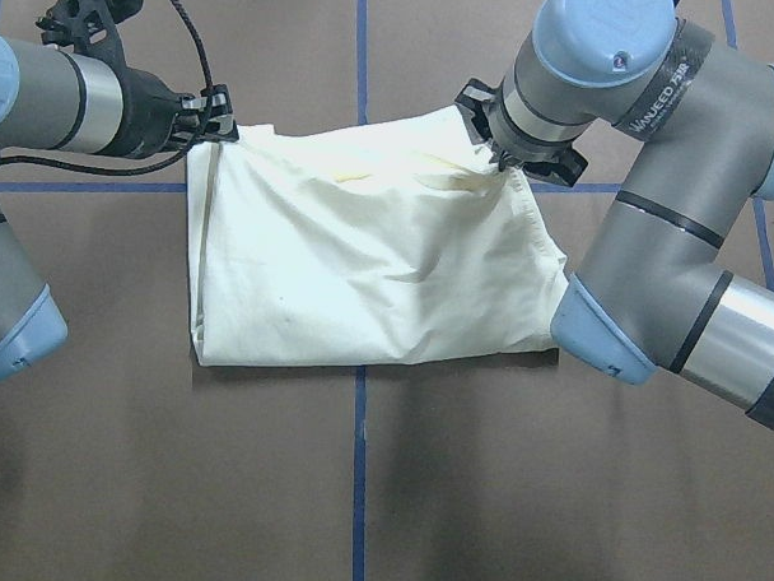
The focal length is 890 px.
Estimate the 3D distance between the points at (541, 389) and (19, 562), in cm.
48.5
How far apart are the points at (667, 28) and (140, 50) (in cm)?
61.3
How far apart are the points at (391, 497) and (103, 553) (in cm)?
25.3
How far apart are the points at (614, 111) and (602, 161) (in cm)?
34.8
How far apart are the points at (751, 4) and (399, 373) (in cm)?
57.6
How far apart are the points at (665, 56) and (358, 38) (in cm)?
48.2
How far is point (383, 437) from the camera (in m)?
0.811
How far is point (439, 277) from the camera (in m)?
0.853
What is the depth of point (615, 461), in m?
0.803
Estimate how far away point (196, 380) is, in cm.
82.6
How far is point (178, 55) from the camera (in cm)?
95.1
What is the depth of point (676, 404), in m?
0.824
